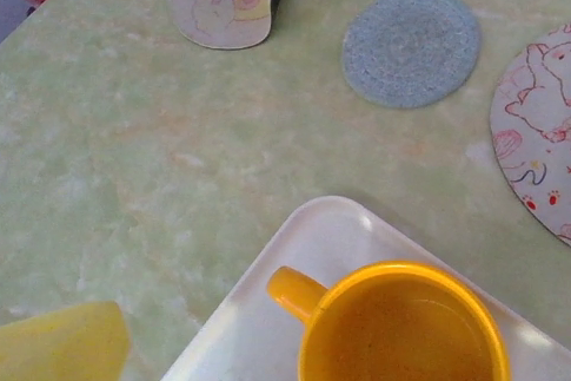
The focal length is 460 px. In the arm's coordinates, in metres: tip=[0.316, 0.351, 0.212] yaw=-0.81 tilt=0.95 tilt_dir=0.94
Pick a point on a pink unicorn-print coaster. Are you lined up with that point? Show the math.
Pink unicorn-print coaster: pixel (220, 11)
Spot straight below the gripper: (434, 358)
Error right in the image ≈ -0.161 m
Error up in the image ≈ 0.292 m
Image right, in the arm's axes = (cos(yaw), sin(yaw)) = (cos(-0.81), sin(-0.81)) = (0.689, -0.724)
Image up, in the arm's axes = (-sin(yaw), cos(yaw)) = (0.724, 0.689)
Move = error right × image right + error up × image up = -0.161 × (0.689, -0.724) + 0.292 × (0.724, 0.689) = (0.100, 0.318) m
Goal = tip + move = (0.316, 0.351) + (0.100, 0.318) = (0.416, 0.669) m
Length of the move = √(0.100² + 0.318²) = 0.333 m
Lined up (within 0.02 m)? 0.333 ≥ 0.02, so no
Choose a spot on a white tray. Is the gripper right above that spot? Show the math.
White tray: pixel (234, 374)
Spot straight below the gripper: (434, 358)
Error right in the image ≈ -0.122 m
Error up in the image ≈ -0.005 m
Image right, in the arm's axes = (cos(yaw), sin(yaw)) = (cos(-0.81), sin(-0.81)) = (0.689, -0.724)
Image up, in the arm's axes = (-sin(yaw), cos(yaw)) = (0.724, 0.689)
Move = error right × image right + error up × image up = -0.122 × (0.689, -0.724) + (-0.005) × (0.724, 0.689) = (-0.088, 0.085) m
Goal = tip + move = (0.316, 0.351) + (-0.088, 0.085) = (0.228, 0.436) m
Length of the move = √((-0.088)² + 0.085²) = 0.122 m
Lined up (within 0.02 m)? 0.122 ≥ 0.02, so no
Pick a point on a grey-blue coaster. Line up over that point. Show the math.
Grey-blue coaster: pixel (412, 46)
Spot straight below the gripper: (434, 358)
Error right in the image ≈ 0.008 m, ignoring height (the point only appears left of the landing spot because of the viewpoint)
Error up in the image ≈ 0.215 m
Image right, in the arm's axes = (cos(yaw), sin(yaw)) = (cos(-0.81), sin(-0.81)) = (0.689, -0.724)
Image up, in the arm's axes = (-sin(yaw), cos(yaw)) = (0.724, 0.689)
Move = error right × image right + error up × image up = 0.008 × (0.689, -0.724) + 0.215 × (0.724, 0.689) = (0.161, 0.142) m
Goal = tip + move = (0.316, 0.351) + (0.161, 0.142) = (0.477, 0.493) m
Length of the move = √(0.161² + 0.142²) = 0.215 m
Already lined up (within 0.02 m)? 0.215 ≥ 0.02, so no
